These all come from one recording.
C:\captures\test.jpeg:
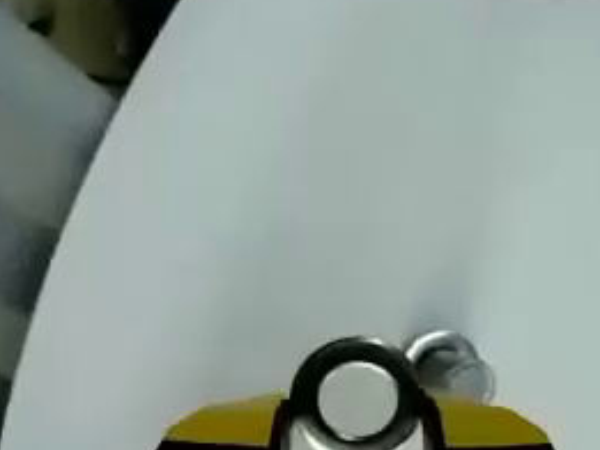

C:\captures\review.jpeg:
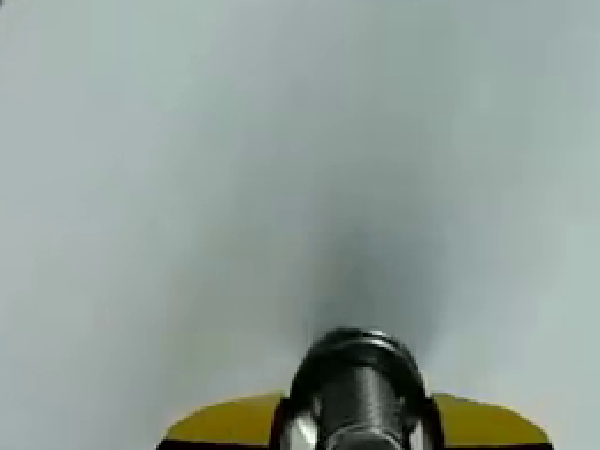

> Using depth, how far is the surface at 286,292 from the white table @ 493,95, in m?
0.095m
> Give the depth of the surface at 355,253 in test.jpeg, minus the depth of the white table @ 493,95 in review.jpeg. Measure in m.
0.077m
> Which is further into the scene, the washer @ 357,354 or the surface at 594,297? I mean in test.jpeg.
The surface at 594,297
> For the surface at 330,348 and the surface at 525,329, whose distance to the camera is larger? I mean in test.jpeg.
The surface at 525,329
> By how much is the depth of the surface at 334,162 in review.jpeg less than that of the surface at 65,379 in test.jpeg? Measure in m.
0.071m
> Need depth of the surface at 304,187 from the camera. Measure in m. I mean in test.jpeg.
0.236m
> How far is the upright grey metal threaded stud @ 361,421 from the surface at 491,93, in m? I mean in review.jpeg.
0.115m
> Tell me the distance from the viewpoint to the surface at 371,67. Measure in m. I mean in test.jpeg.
0.247m
